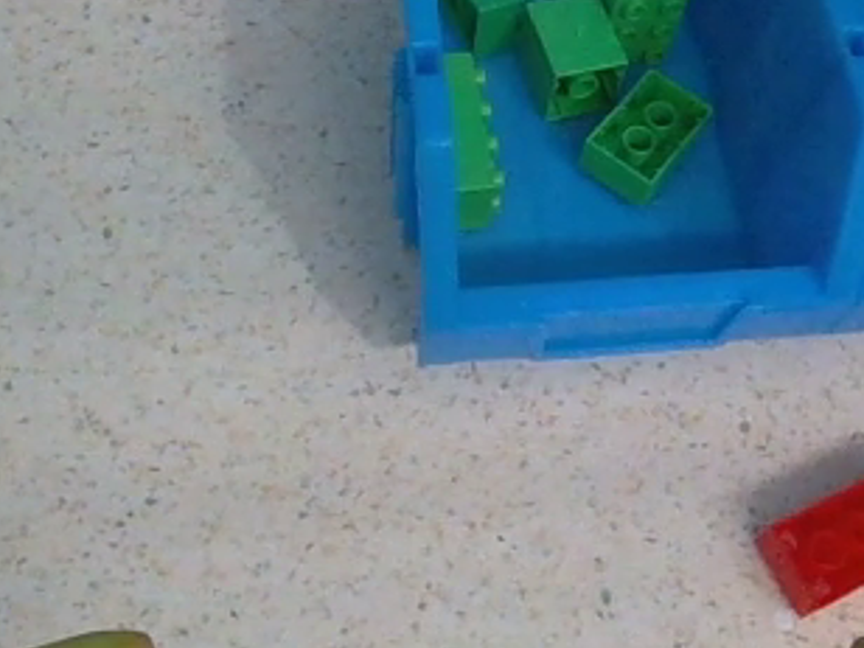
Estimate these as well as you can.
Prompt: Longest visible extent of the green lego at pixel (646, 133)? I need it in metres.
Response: Roughly 0.05 metres.

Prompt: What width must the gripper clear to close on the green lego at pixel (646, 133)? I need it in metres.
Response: That'd be about 0.03 metres.

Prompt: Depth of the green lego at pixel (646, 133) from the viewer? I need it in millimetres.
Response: Roughly 438 millimetres from the viewpoint.

